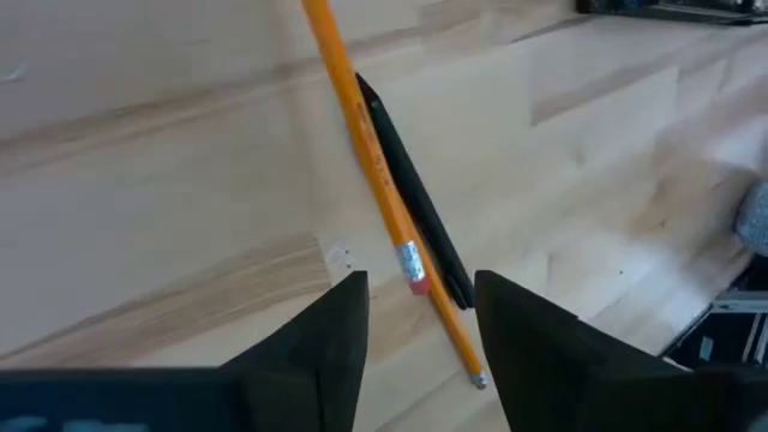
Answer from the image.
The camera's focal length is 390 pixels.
The orange pencil at (360,132) is positioned to the gripper's left.
In the wrist camera view, aligning the jaws with the dark pen at (408,191) takes a move of 0.1 cm to the left and 0.9 cm up.
Depth-wise, along the approach, the dark pen at (408,191) lies in front of the fingers by 6.9 cm.
The remaining forward travel before the fingers are even with the orange pencil at (360,132) is 5.6 cm.
